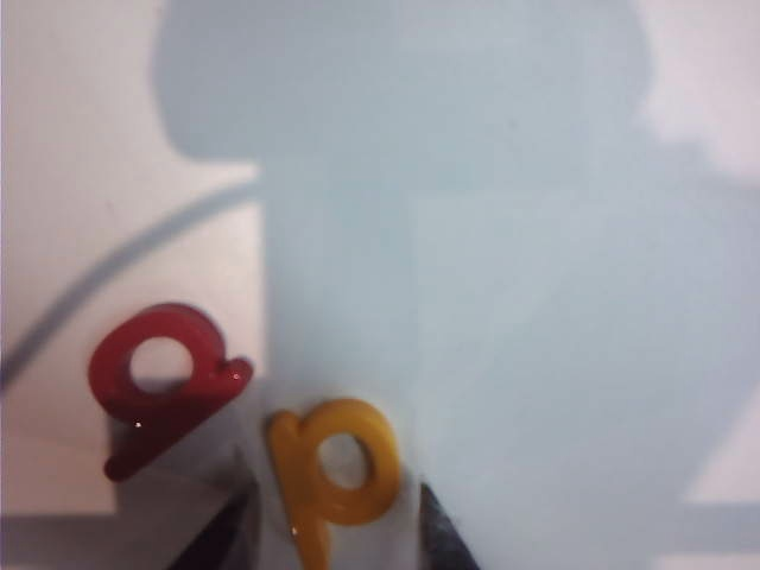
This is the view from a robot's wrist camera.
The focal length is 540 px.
> Lining up with the dark red letter seen at (166,379) — what's the left/right and up/down move for the gripper, in mm?
left by 32 millimetres; up by 15 millimetres
> Along the approach direction, how far is the dark red letter seen at (166,379) past the fingertips, in mm?
~13 millimetres
